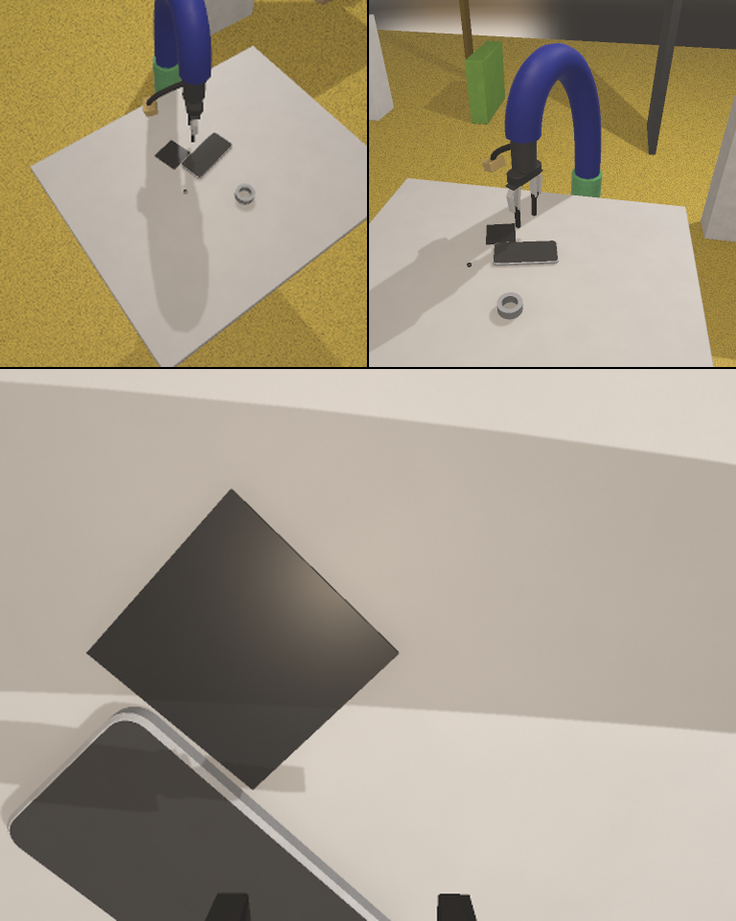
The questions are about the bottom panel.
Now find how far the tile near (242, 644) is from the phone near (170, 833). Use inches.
Just about 2.9 in.

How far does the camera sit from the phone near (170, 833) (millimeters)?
Maybe 165 mm.

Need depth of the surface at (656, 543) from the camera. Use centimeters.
Approximately 14.6 cm.

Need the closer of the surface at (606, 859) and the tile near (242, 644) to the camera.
The tile near (242, 644) is in front.

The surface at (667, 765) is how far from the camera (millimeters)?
That's 167 mm.

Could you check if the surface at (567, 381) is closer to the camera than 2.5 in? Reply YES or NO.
NO

